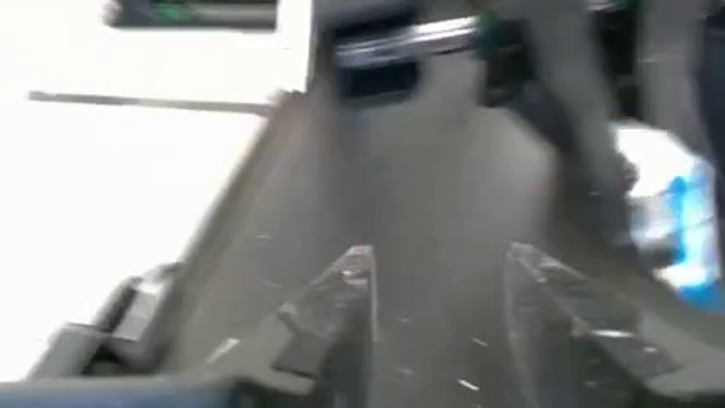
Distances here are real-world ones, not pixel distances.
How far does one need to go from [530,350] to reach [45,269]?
1.571m

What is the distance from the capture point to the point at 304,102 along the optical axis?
49.8 centimetres

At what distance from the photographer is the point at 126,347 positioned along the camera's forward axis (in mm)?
310

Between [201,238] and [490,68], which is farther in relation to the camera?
[201,238]

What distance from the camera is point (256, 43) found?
0.590 metres

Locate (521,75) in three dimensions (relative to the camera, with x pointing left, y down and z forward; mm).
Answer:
(-55, -44, 181)

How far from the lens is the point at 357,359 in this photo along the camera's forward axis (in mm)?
81

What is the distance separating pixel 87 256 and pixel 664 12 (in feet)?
4.957

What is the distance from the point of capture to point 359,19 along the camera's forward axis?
0.550 feet

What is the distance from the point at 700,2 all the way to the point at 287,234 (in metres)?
0.286

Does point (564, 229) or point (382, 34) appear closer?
point (382, 34)

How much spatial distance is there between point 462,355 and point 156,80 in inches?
76.47

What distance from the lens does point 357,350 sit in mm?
80

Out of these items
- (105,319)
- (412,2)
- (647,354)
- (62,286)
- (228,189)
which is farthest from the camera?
(62,286)

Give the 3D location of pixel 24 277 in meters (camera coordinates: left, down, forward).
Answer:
(0.853, 0.185, 1.401)

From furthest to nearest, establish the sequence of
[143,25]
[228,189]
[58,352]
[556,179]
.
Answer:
[143,25] → [228,189] → [556,179] → [58,352]

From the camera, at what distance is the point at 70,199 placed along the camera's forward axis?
1598 mm

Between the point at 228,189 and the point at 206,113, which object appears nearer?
the point at 228,189

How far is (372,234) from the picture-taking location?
37.4 centimetres

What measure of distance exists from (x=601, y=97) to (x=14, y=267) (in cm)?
160.9

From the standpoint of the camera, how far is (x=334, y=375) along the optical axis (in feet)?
0.209

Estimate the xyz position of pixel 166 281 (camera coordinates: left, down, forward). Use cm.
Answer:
(12.9, 5.1, 36.5)

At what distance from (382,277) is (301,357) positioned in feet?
0.936
